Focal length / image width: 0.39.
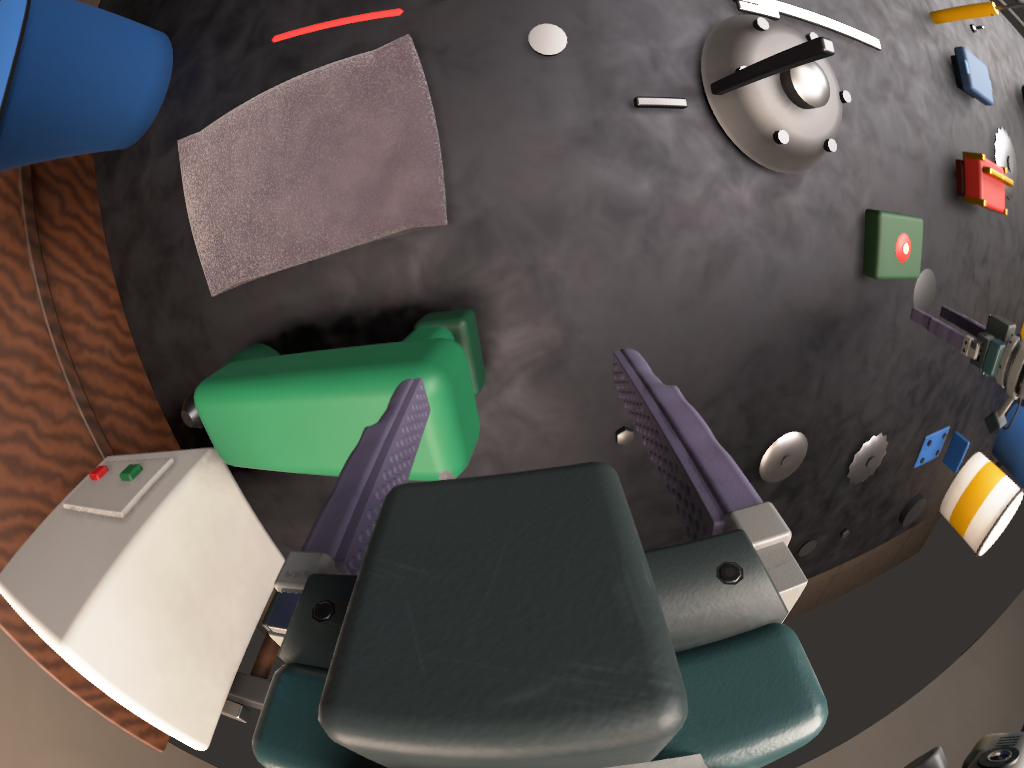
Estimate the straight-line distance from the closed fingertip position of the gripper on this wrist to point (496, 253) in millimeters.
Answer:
276

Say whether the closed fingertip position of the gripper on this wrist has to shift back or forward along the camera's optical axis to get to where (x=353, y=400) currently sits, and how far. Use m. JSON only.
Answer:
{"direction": "forward", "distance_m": 0.106}

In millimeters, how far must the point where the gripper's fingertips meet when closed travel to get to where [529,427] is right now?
337

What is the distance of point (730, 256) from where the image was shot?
1.325 ft

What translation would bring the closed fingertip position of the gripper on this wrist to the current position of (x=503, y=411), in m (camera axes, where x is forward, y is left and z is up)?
(0.321, 0.013, -0.035)

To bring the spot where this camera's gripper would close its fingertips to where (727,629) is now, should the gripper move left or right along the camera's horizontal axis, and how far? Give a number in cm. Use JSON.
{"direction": "right", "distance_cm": 2.7}

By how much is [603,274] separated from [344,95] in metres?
0.344

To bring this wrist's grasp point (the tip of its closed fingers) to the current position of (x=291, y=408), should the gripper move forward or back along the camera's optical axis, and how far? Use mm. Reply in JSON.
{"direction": "forward", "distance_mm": 120}

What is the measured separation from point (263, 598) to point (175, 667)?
16.8 centimetres

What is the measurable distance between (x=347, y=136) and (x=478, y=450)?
1.343 ft

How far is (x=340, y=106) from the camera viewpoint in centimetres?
31.3

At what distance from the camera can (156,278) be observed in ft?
1.295

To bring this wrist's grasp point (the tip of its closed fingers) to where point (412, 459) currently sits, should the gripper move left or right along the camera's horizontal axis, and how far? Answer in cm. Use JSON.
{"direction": "left", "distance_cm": 3.9}

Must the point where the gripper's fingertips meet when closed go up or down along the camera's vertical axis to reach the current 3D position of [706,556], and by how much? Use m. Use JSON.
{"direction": "down", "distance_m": 0.029}

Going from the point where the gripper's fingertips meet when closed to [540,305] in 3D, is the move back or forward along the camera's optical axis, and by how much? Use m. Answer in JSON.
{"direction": "forward", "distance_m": 0.264}

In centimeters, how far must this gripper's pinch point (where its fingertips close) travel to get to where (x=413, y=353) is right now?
14.4

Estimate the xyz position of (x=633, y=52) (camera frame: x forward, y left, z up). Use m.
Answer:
(0.305, -0.130, 0.353)

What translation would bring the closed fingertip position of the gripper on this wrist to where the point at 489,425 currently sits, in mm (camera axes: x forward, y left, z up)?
(330, 31, -54)

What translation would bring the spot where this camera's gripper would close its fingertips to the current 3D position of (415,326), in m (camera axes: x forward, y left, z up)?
(0.228, 0.102, 0.058)

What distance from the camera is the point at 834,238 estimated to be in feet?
1.260
